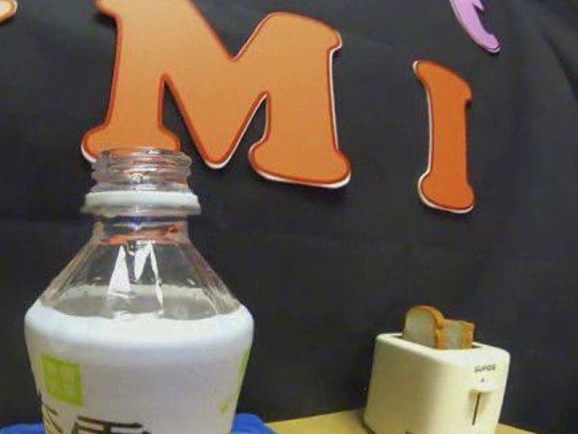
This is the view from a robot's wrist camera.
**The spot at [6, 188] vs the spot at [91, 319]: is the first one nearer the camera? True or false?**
false

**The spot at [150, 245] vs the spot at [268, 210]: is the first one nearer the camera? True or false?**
true

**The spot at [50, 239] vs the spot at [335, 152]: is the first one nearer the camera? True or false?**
true

